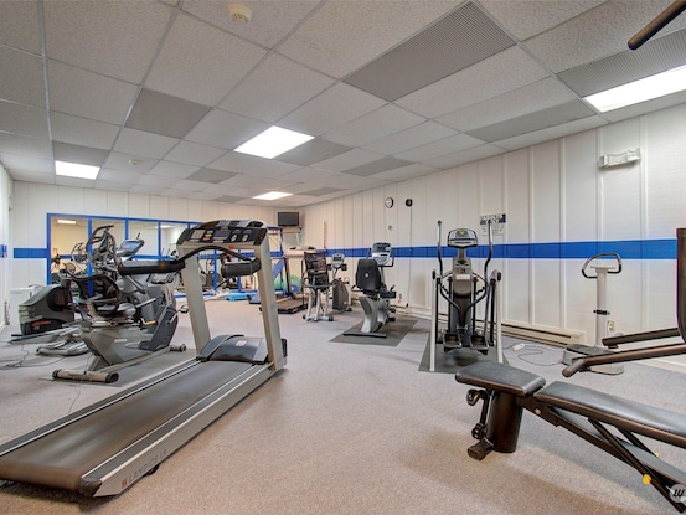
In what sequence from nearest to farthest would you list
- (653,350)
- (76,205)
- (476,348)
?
(653,350), (476,348), (76,205)

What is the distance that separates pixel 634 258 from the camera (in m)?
3.39

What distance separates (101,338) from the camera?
134 inches

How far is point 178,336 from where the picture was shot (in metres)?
4.98

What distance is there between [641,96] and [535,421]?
125 inches

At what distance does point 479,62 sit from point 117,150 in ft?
15.9

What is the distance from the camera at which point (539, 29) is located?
6.98ft

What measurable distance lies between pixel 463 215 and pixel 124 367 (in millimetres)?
4928

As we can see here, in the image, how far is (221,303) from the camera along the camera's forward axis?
26.9ft

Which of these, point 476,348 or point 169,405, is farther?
point 476,348

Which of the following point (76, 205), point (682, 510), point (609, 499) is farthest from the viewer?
point (76, 205)

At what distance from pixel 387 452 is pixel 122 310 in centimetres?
298

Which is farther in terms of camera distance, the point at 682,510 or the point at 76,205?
the point at 76,205

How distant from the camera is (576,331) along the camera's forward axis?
383 cm

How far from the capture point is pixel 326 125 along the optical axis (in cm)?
383

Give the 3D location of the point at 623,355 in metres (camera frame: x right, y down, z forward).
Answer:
(0.96, 0.33, 1.05)

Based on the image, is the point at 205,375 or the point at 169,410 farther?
the point at 205,375

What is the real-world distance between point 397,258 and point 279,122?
3.74 metres

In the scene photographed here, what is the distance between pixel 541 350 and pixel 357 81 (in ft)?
12.0

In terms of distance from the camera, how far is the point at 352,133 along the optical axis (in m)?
4.05

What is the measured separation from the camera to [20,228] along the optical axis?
6.94m

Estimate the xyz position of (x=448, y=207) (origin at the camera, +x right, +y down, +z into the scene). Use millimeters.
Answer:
(1837, -857, 5538)

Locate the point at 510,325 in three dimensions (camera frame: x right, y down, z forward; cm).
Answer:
(241, 98, 454)
